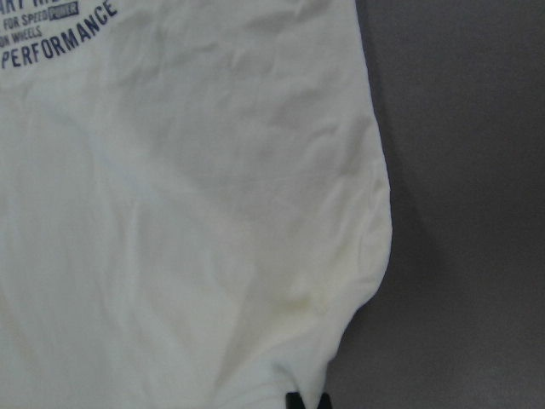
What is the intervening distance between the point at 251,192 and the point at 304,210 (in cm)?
2.9

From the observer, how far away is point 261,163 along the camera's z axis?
20.2 cm

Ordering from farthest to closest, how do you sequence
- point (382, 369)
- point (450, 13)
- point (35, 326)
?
point (35, 326)
point (382, 369)
point (450, 13)

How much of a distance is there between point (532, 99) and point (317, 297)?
0.443ft

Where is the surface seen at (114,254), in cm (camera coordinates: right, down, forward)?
(-9.2, 2.9, 22.7)

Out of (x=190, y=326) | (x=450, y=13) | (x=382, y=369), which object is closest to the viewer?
(x=450, y=13)

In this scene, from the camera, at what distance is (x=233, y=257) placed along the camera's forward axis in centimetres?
21.0

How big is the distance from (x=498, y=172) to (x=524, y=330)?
0.075 m

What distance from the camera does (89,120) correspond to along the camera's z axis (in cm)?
22.0

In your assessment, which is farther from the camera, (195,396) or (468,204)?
(195,396)

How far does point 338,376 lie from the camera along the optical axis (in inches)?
8.11

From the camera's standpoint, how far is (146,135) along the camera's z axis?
0.702 feet

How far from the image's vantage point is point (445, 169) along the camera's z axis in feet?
0.606

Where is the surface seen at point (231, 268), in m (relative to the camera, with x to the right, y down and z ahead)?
(-0.023, 0.035, 0.211)

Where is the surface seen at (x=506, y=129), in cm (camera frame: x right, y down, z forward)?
(10.5, -3.3, 17.7)

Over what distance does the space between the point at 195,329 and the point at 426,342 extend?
0.122 m

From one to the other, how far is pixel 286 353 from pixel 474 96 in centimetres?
14.6

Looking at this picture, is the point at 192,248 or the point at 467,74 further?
the point at 192,248

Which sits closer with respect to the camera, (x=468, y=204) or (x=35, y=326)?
(x=468, y=204)

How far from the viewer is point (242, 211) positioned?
0.207m

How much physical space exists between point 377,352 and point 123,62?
0.203m

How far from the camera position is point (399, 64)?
0.184 m

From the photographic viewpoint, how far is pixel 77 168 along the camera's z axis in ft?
0.740
